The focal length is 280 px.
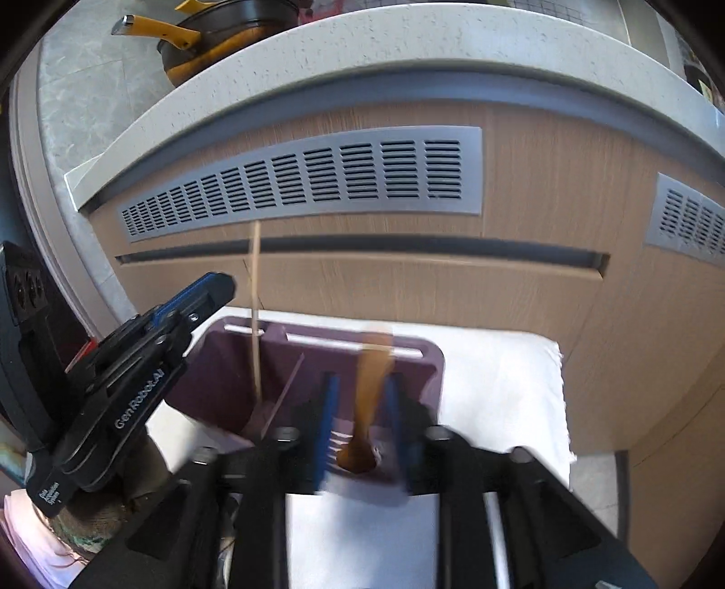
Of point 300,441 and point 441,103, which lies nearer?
point 300,441

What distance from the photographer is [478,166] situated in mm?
197

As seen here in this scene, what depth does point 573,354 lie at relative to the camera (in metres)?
0.287

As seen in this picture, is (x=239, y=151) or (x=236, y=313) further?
(x=236, y=313)

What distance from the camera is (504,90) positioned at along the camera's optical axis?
0.146 meters

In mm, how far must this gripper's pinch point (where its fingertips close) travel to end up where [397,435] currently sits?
44

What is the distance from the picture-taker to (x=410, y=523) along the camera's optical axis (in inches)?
6.50

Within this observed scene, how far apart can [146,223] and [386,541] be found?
0.536 m

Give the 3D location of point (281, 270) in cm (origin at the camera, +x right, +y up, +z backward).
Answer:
(-10.1, 4.8, -34.1)

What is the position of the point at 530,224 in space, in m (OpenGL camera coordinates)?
(0.154, 0.076, -0.213)

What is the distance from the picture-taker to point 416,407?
0.096m

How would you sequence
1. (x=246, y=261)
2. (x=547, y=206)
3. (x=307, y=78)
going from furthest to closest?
1. (x=246, y=261)
2. (x=547, y=206)
3. (x=307, y=78)

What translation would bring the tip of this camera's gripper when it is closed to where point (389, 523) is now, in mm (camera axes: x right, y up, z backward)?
(21, -130, -39)

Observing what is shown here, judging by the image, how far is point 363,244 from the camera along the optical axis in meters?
0.292

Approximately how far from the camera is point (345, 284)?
325 millimetres

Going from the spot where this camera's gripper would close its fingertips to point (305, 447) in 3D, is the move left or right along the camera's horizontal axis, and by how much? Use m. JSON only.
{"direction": "left", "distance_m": 0.019}

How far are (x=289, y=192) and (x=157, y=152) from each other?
0.214 metres

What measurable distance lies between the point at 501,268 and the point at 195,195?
37.2 centimetres

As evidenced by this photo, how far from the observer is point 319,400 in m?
0.103

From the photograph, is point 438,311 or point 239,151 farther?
point 438,311

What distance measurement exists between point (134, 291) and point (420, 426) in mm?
725

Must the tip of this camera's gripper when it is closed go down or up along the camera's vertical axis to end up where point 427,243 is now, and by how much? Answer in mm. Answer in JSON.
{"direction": "up", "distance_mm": 101}

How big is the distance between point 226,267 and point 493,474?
0.397 meters

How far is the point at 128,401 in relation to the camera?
7.6 cm

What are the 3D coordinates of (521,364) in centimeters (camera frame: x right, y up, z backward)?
(16.4, -5.7, -24.8)

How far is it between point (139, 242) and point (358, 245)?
0.426 m

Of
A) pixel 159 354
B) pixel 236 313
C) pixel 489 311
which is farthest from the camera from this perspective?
pixel 236 313
